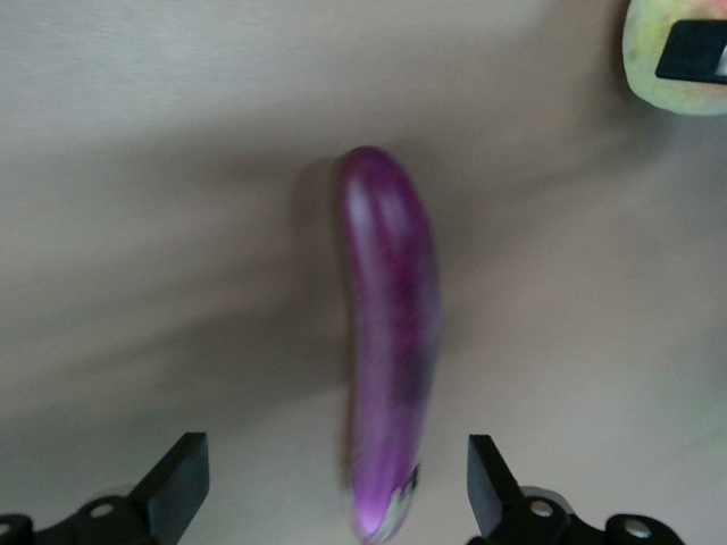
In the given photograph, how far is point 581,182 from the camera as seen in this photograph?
0.809 ft

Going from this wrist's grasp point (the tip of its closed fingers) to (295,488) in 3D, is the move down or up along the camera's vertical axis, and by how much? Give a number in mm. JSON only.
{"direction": "down", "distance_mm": 63}

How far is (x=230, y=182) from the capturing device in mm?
190

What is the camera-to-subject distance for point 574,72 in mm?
222

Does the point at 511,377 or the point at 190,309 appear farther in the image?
the point at 511,377

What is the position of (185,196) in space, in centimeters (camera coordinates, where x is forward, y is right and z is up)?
(18.6, -7.7, 3.4)

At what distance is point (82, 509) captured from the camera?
0.340 feet

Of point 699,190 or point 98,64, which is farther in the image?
point 699,190

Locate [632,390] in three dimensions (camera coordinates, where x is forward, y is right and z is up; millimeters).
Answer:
(326, 198, -84)

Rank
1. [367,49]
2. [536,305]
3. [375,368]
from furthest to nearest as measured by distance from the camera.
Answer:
[536,305], [375,368], [367,49]

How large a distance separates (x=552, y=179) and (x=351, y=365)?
0.491 ft

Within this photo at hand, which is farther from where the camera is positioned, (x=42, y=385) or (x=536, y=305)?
(x=536, y=305)

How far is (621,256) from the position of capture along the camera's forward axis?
27.6 centimetres

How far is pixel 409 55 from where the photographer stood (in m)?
0.195

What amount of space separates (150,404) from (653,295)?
1.038ft

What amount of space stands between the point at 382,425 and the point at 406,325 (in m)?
0.058

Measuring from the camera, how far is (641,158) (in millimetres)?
254

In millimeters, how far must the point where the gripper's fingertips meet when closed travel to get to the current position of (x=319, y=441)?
95

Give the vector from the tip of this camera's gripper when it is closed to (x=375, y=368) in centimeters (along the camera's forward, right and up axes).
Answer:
(4.6, 1.4, 1.9)

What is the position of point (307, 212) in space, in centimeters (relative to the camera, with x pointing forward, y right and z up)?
(20.5, -2.8, 3.0)

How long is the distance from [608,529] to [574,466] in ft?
0.900

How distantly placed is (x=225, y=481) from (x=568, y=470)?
0.254 metres

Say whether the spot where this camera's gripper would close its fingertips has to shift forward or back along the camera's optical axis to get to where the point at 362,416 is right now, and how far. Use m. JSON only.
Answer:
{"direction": "forward", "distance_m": 0.062}

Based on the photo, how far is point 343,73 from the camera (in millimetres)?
189

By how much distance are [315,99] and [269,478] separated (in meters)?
0.204

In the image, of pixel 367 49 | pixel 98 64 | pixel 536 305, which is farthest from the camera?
pixel 536 305

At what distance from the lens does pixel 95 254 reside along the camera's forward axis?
0.600ft
